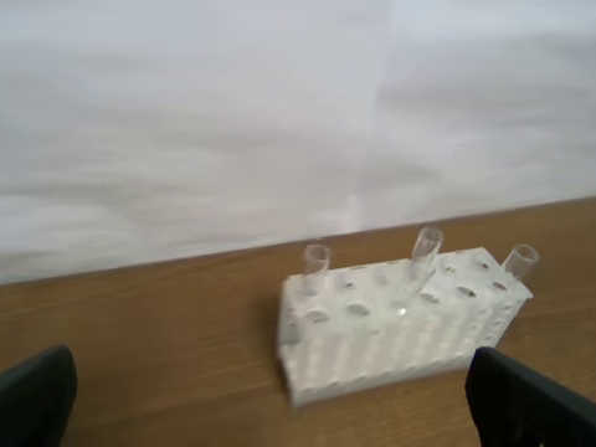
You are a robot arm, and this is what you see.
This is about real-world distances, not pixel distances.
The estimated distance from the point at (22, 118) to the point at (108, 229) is 128mm.
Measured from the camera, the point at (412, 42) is 374mm away.
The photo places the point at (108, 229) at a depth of 390mm.
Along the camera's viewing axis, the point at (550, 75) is 446mm out.
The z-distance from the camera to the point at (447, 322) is 301mm.
